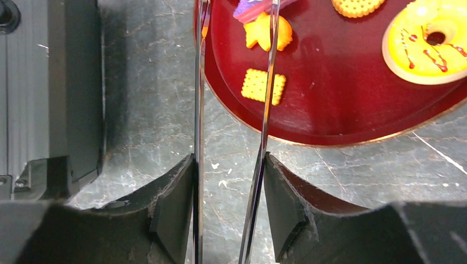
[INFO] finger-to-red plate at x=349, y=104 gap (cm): 14
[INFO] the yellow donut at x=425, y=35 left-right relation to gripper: right
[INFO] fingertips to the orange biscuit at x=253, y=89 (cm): 14
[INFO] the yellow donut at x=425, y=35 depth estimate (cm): 18
